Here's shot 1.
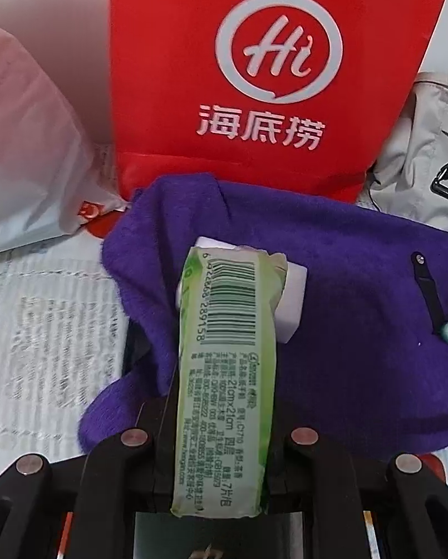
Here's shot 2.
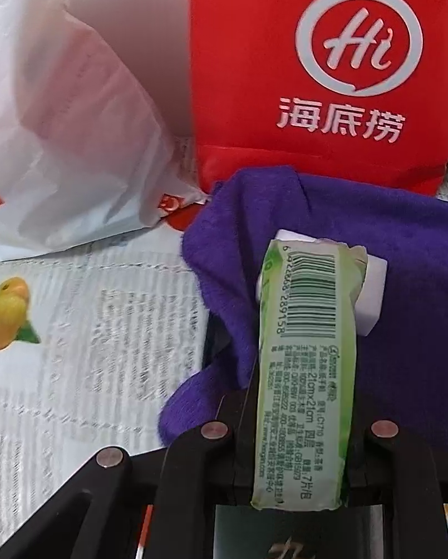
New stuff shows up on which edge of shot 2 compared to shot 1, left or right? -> left
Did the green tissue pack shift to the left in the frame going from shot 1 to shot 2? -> no
